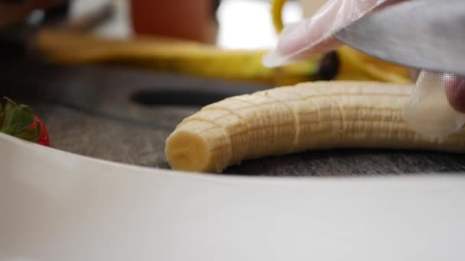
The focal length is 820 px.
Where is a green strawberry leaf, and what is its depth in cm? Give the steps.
Pixel: (22, 118)
Endpoints: (14, 133), (27, 106)
Apparent span = sqrt((27 - 14)^2 + (133 - 106)^2) = 30 px
Physical span: about 1.5 cm
Distance = focal length * physical span / apparent span = 820 * 1.5 / 30 = 41.0 cm
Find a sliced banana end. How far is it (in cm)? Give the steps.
Pixel: (187, 152)
Endpoints: (167, 139), (209, 166)
Apparent span = sqrt((209 - 167)^2 + (166 - 139)^2) = 50 px
Physical span: about 2.6 cm
Distance = focal length * physical span / apparent span = 820 * 2.6 / 50 = 42.6 cm
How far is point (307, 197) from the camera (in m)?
0.364
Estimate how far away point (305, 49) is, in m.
0.446
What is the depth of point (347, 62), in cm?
60.2
